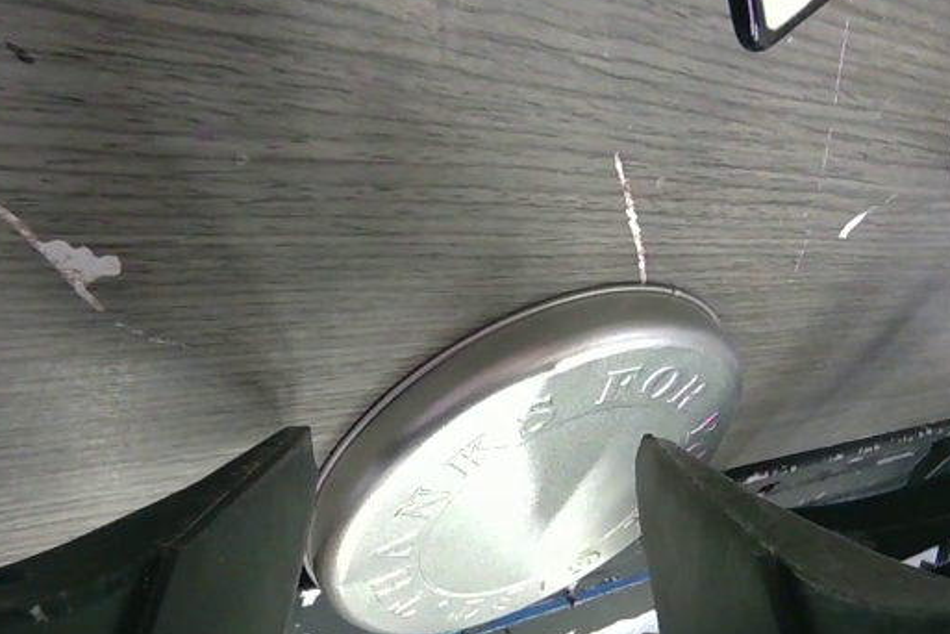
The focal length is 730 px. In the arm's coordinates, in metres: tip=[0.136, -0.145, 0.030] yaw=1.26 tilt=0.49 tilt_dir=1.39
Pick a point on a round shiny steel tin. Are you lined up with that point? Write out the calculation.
Round shiny steel tin: at (476, 492)
Where the gripper would land: (446, 402)
Gap right in the image ≈ 0.005 m
Gap up in the image ≈ -0.033 m
Image right, in the arm's axes = (cos(yaw), sin(yaw)) = (cos(1.26), sin(1.26)) = (0.306, 0.952)
Image up, in the arm's axes = (-sin(yaw), cos(yaw)) = (-0.952, 0.306)
Move = gap right × image right + gap up × image up = 0.005 × (0.306, 0.952) + (-0.033) × (-0.952, 0.306) = (0.033, -0.005) m
Target = tip + move = (0.136, -0.145) + (0.033, -0.005) = (0.169, -0.150) m
Length of the move = √(0.033² + (-0.005)²) = 0.033 m
Lined up (within 0.02 m)? 0.033 ≥ 0.02, so no
